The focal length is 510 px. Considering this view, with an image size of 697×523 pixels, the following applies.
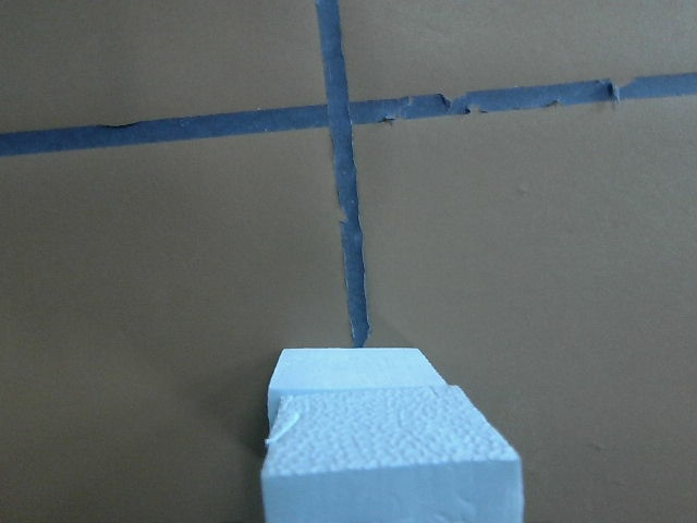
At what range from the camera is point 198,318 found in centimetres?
22.7

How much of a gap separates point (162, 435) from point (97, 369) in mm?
41

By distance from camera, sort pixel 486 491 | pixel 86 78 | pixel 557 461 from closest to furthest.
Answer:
pixel 486 491 → pixel 86 78 → pixel 557 461

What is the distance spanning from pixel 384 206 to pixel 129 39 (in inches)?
5.23

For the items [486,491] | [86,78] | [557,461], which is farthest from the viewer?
[557,461]

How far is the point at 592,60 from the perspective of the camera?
0.760 feet

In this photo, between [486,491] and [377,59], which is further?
[377,59]

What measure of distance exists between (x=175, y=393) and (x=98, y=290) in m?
0.057

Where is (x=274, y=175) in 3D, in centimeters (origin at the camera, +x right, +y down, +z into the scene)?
(-3.3, -3.9, 22.6)

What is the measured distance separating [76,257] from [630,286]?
0.252 m

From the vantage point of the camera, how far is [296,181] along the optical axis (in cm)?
22.6

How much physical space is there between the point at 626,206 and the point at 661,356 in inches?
2.90

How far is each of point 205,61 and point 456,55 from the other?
0.112m

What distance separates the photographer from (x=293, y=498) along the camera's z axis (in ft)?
0.372

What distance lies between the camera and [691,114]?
0.236 metres

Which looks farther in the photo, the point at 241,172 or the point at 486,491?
the point at 241,172

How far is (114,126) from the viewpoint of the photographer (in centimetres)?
22.1

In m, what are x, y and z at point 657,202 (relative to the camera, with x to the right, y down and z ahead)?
(0.144, -0.029, 0.237)

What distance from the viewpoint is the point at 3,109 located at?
218mm

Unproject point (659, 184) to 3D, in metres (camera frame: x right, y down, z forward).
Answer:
(0.145, -0.037, 0.236)

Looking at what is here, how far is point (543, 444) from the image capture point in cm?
23.9

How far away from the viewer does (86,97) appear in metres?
0.219

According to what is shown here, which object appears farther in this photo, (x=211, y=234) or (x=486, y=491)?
(x=211, y=234)
